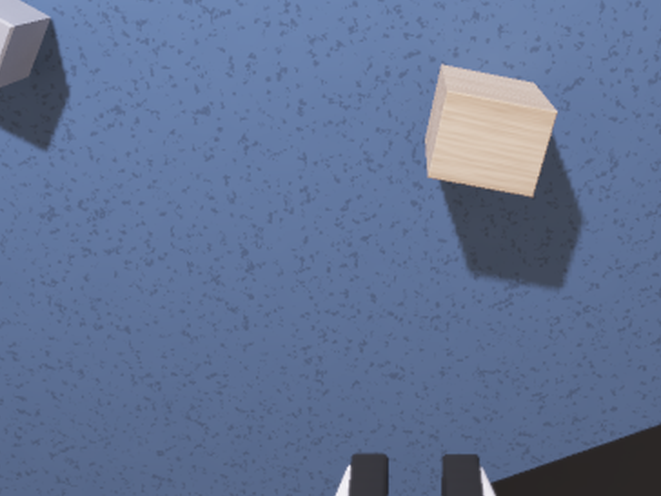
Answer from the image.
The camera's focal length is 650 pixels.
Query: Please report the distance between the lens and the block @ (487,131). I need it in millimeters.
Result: 212 millimeters.
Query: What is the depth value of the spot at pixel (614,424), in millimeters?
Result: 315 millimeters.
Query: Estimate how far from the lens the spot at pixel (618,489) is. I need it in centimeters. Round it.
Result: 135 centimeters.
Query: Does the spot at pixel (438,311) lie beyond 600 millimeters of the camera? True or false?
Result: False.
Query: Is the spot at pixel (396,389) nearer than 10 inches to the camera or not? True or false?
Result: False.
